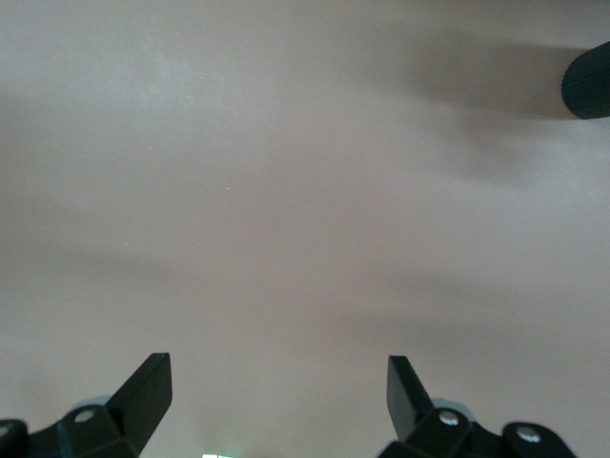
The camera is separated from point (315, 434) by 64.0 centimetres.
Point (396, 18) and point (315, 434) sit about 67.8 centimetres from each other.
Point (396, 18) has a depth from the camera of 52.1 centimetres.
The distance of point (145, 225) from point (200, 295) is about 14.1 centimetres.
